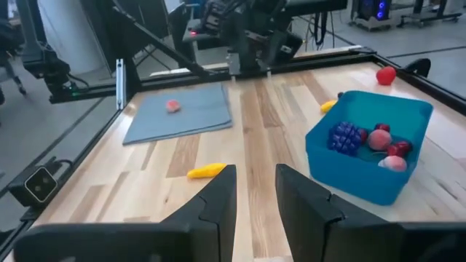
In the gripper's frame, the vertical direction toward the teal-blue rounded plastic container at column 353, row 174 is down.
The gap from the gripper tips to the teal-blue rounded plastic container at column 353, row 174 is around 23.1 centimetres.
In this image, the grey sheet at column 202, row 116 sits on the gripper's left.
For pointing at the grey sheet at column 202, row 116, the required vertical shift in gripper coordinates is down.
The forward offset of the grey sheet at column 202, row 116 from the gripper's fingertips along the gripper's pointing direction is 42.4 centimetres.
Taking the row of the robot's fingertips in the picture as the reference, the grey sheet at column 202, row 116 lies above it.
